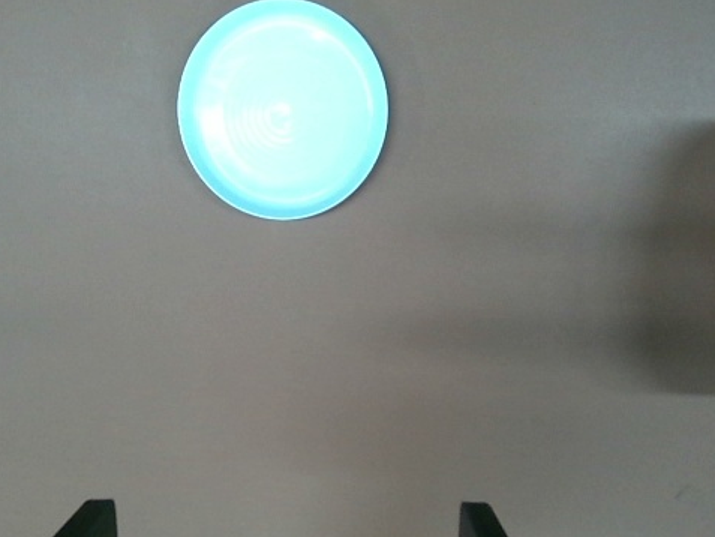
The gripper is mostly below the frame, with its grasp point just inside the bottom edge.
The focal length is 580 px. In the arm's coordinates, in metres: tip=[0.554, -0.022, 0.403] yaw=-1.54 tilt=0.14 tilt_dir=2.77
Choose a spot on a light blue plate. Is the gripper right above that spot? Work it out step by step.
Light blue plate: at (284, 105)
Going straight down, the gripper lands at: (335, 289)
Offset right in the picture ≈ -0.043 m
Offset up in the picture ≈ 0.170 m
Picture right, in the arm's axes = (cos(yaw), sin(yaw)) = (cos(-1.54), sin(-1.54)) = (0.031, -1.000)
Picture up, in the arm's axes = (-sin(yaw), cos(yaw)) = (1.000, 0.031)
Move = offset right * picture right + offset up * picture up = -0.043 * (0.031, -1.000) + 0.170 * (1.000, 0.031) = (0.169, 0.048) m
New position = tip + move = (0.554, -0.022) + (0.169, 0.048) = (0.723, 0.026) m
Length of the move = sqrt(0.169^2 + 0.048^2) = 0.176 m
Lined up (within 0.02 m)? 0.176 >= 0.02, so no
